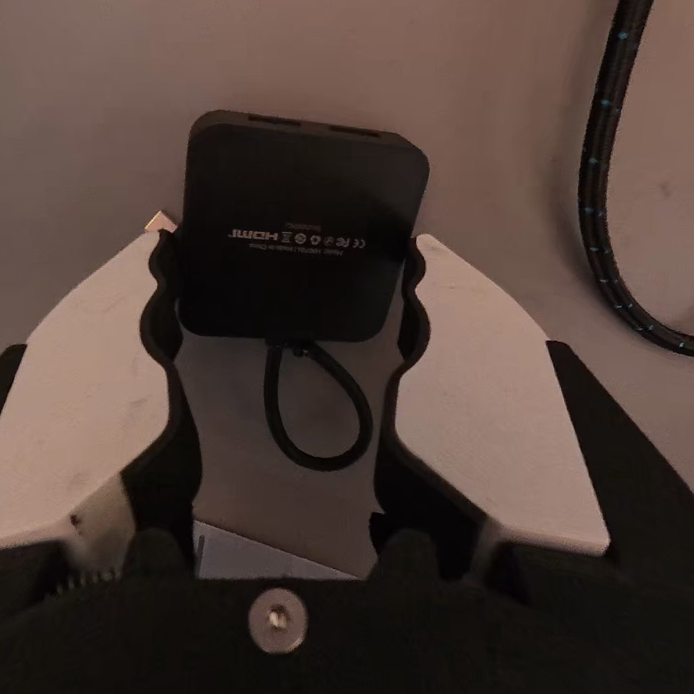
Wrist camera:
Using depth, how far is the surface at (x=668, y=85) from the surface at (x=606, y=497), in cm? Answer in a sentence.
A string stretched from the surface at (x=668, y=85) to the surface at (x=606, y=497) would measure 12.0 centimeters.
Which one is more distant from the lens: the surface at (x=278, y=76) or the surface at (x=25, y=487)? Answer in a sentence.
Given the surface at (x=278, y=76) and the surface at (x=25, y=487), the farther one from the lens is the surface at (x=278, y=76).
Could you figure out which of the surface at (x=606, y=497) and the surface at (x=418, y=52) is farther away? Answer in a sentence.
Between the surface at (x=606, y=497) and the surface at (x=418, y=52), the more distant from the lens is the surface at (x=418, y=52).
Straight-line distance, the surface at (x=418, y=52) to the surface at (x=278, y=76), in cm? Answer in a sentence.
Measured point to point, the surface at (x=418, y=52) and the surface at (x=278, y=76) are 3.7 centimeters apart.
Which of the surface at (x=249, y=397) and the surface at (x=668, y=85) is at the greater distance from the camera? Answer in a sentence.
For the surface at (x=249, y=397) versus the surface at (x=668, y=85), the deeper object is the surface at (x=249, y=397).
the depth at the surface at (x=0, y=613), in cm? Answer in a sentence.
The surface at (x=0, y=613) has a depth from the camera of 5.4 centimeters.
Any idea how far the surface at (x=25, y=487) is from the surface at (x=249, y=397), in cm? Answer in a sentence.
Taking depth into account, the surface at (x=25, y=487) and the surface at (x=249, y=397) are 12.0 centimeters apart.
